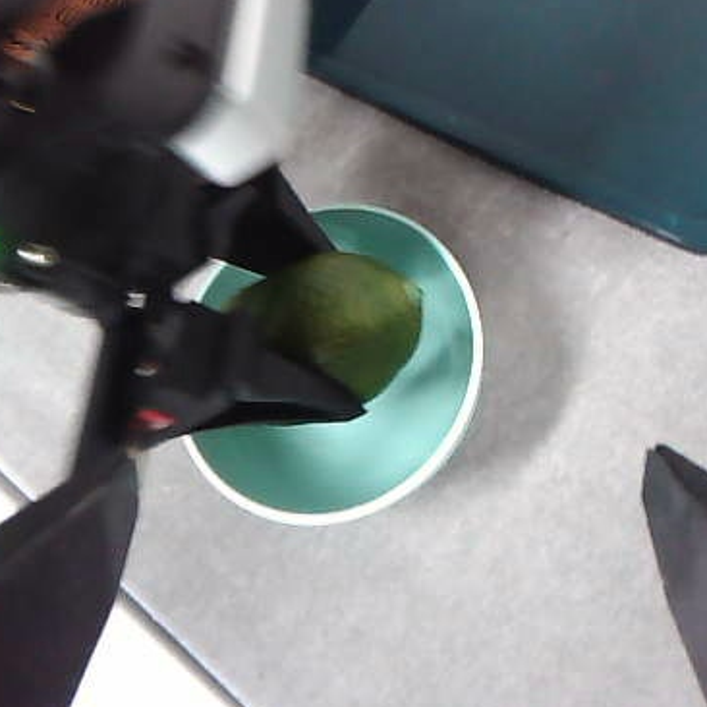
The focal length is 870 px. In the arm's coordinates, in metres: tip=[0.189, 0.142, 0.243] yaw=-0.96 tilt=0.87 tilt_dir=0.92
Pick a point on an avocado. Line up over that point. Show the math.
Avocado: at (331, 319)
Spot straight below the gripper: (593, 604)
Offset right in the image ≈ -0.057 m
Offset up in the image ≈ 0.073 m
Image right, in the arm's axes = (cos(yaw), sin(yaw)) = (cos(-0.96), sin(-0.96)) = (0.574, -0.819)
Image up, in the arm's axes = (-sin(yaw), cos(yaw)) = (0.819, 0.574)
Move = offset right · image right + offset up · image up = -0.057 · (0.574, -0.819) + 0.073 · (0.819, 0.574) = (0.027, 0.089) m
New position = tip + move = (0.189, 0.142) + (0.027, 0.089) = (0.216, 0.231) m
Distance to move = √(0.027² + 0.089²) = 0.093 m
Lined up before moving (within 0.02 m)? 0.093 ≥ 0.02, so no
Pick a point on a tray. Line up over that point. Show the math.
Tray: at (605, 20)
Spot straight below the gripper: (593, 604)
Offset right in the image ≈ 0.030 m
Offset up in the image ≈ 0.245 m
Image right, in the arm's axes = (cos(yaw), sin(yaw)) = (cos(-0.96), sin(-0.96)) = (0.574, -0.819)
Image up, in the arm's axes = (-sin(yaw), cos(yaw)) = (0.819, 0.574)
Move = offset right · image right + offset up · image up = 0.030 · (0.574, -0.819) + 0.245 · (0.819, 0.574) = (0.218, 0.116) m
New position = tip + move = (0.189, 0.142) + (0.218, 0.116) = (0.407, 0.258) m
Distance to move = √(0.218² + 0.116²) = 0.247 m
Lined up before moving (within 0.02 m)? 0.247 ≥ 0.02, so no
